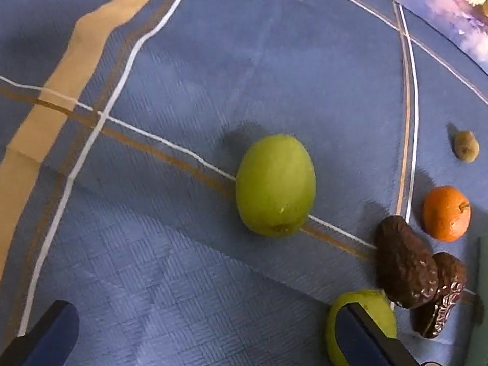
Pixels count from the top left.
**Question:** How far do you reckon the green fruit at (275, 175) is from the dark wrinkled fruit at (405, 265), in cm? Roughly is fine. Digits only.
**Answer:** 9

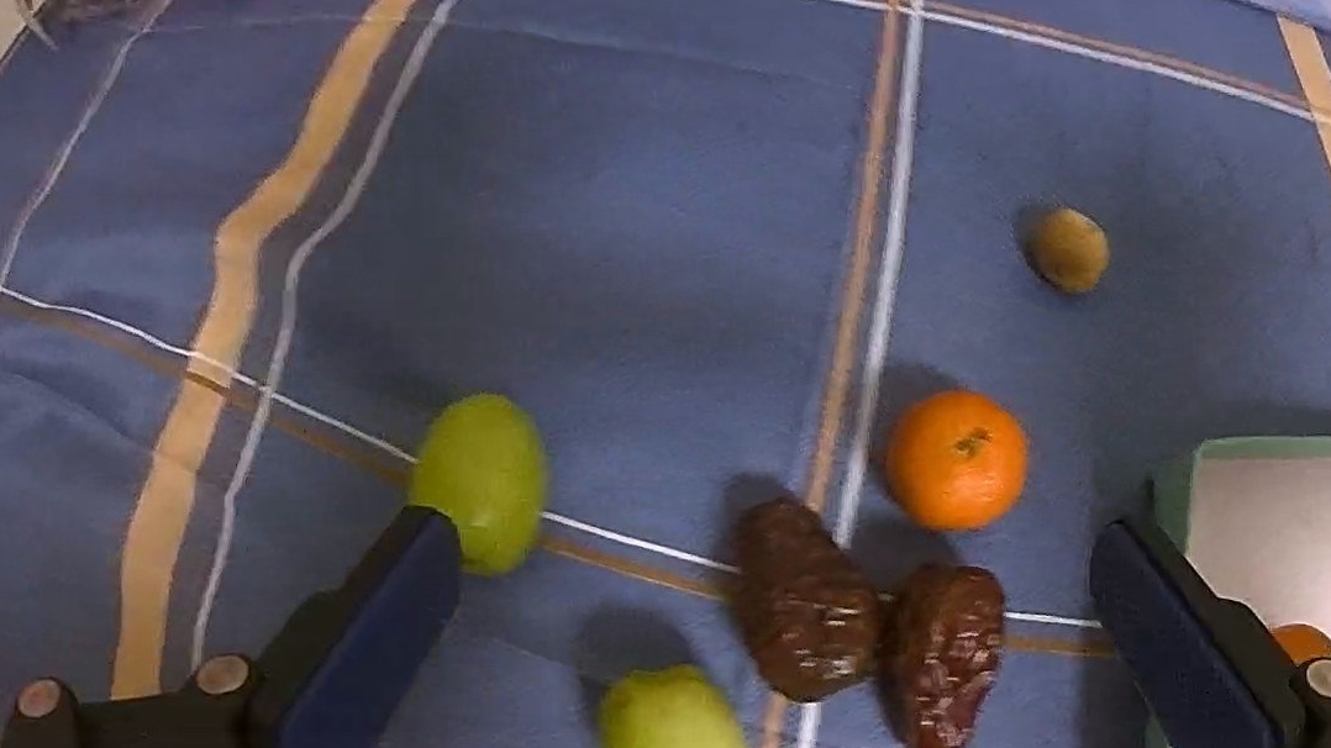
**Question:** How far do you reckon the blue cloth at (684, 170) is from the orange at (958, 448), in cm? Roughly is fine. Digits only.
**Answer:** 13

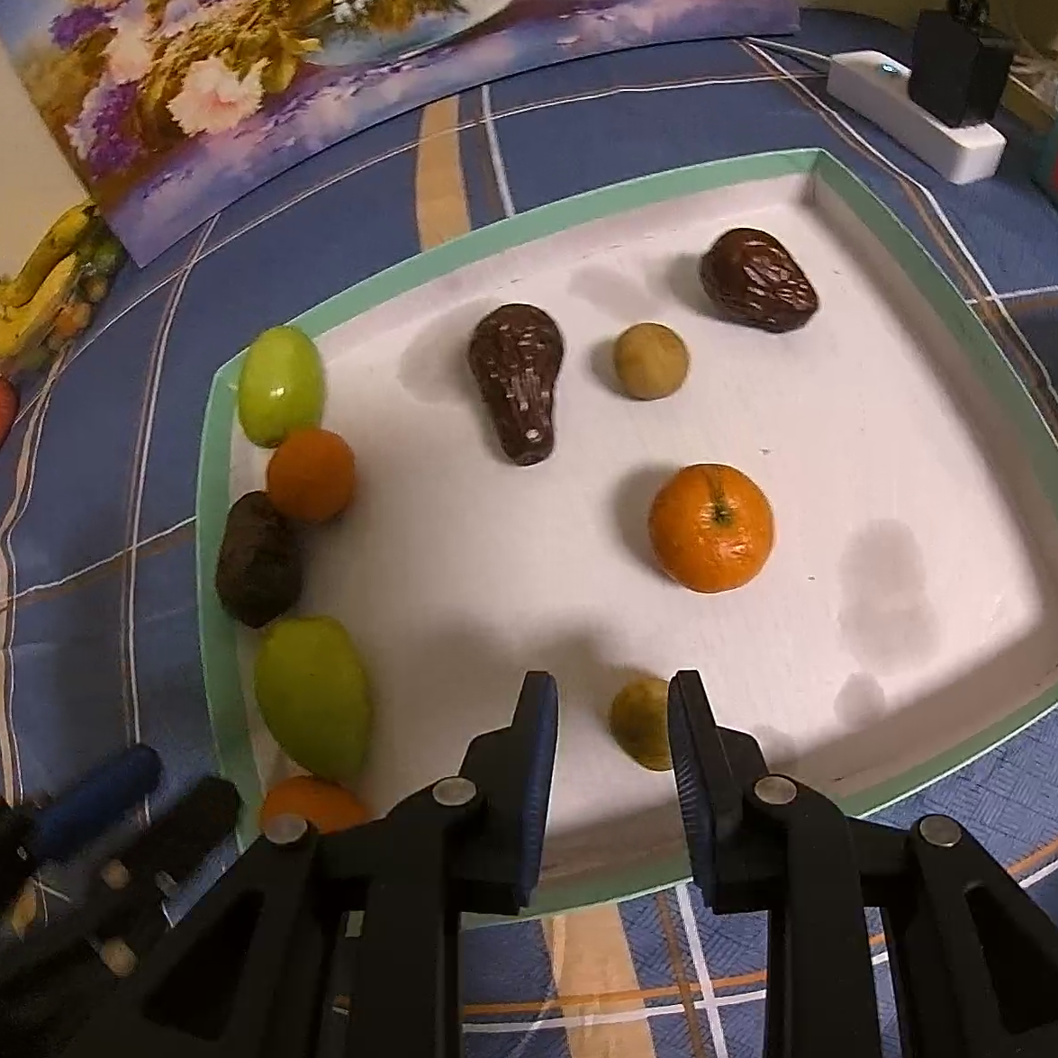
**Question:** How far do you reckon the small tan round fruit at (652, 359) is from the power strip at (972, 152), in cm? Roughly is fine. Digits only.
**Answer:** 23

